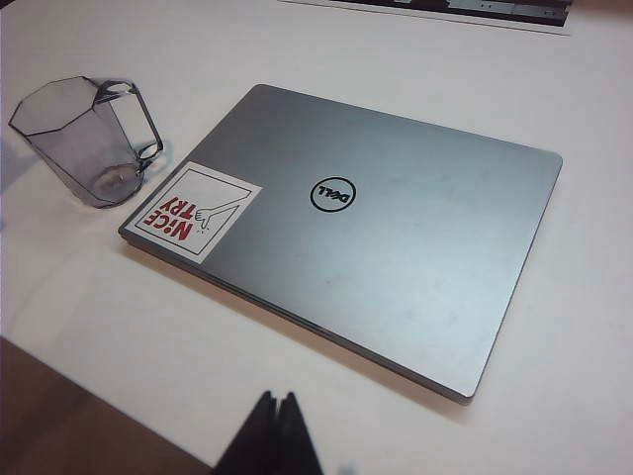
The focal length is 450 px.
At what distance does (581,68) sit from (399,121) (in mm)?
211

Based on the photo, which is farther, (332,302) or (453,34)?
(453,34)

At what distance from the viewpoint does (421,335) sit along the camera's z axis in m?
0.31

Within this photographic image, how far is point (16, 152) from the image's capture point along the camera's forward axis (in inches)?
21.05

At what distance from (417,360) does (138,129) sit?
41.3cm

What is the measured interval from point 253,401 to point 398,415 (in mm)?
100

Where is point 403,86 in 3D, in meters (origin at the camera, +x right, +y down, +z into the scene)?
(0.090, -0.166, 0.501)

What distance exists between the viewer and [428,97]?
48.3cm

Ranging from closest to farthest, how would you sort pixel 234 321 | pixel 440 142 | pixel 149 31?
pixel 234 321 < pixel 440 142 < pixel 149 31

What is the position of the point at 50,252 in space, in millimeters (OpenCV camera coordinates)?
(-257, 16, 429)

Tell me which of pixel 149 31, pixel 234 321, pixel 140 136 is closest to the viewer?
pixel 234 321

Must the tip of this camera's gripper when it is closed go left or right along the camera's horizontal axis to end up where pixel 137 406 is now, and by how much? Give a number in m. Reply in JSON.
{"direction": "left", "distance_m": 0.124}

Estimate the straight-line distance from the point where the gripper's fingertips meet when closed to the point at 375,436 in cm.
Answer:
21.9

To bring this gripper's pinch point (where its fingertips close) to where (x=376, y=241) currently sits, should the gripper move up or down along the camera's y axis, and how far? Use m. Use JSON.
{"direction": "up", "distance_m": 0.032}

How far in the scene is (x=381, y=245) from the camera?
13.93 inches

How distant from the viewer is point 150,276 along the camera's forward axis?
394mm

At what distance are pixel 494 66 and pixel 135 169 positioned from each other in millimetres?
397

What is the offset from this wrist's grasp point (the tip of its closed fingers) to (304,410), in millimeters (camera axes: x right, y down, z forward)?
(-3, 81, 211)

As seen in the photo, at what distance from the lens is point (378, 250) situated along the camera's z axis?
35.1 centimetres

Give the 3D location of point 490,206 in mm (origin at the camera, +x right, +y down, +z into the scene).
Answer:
(135, -24, 361)

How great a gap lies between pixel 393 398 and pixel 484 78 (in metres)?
0.36

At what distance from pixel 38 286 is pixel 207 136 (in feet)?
0.69

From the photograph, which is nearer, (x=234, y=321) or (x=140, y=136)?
(x=234, y=321)

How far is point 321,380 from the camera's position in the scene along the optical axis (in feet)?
1.04

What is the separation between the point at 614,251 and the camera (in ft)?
1.12

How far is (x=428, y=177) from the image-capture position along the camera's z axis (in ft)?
1.27

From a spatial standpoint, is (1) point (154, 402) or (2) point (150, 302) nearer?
(1) point (154, 402)
